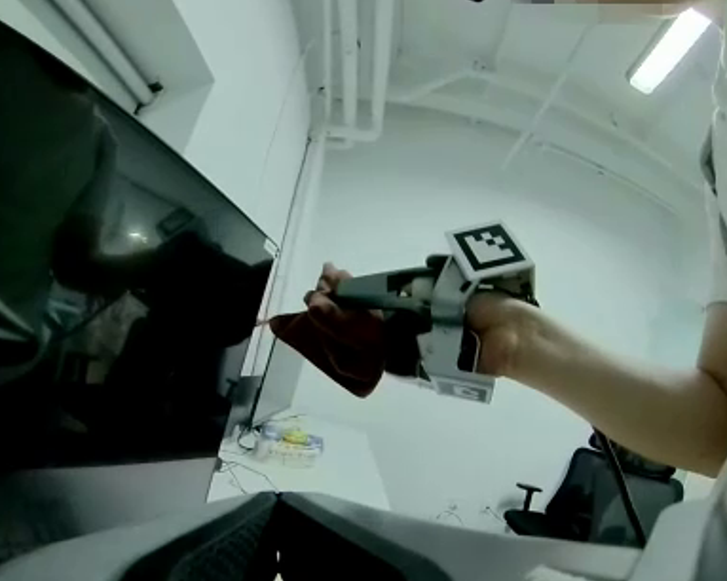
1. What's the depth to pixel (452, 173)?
94.2 inches from the camera.
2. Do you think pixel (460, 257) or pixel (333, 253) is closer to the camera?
Closer: pixel (460, 257)
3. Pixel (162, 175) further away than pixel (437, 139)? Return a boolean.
False
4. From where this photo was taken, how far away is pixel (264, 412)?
It's about 35.9 inches away.
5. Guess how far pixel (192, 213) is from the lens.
About 7.1 inches from the camera.
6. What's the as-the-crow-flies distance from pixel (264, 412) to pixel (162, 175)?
Looks like 37.2 inches.
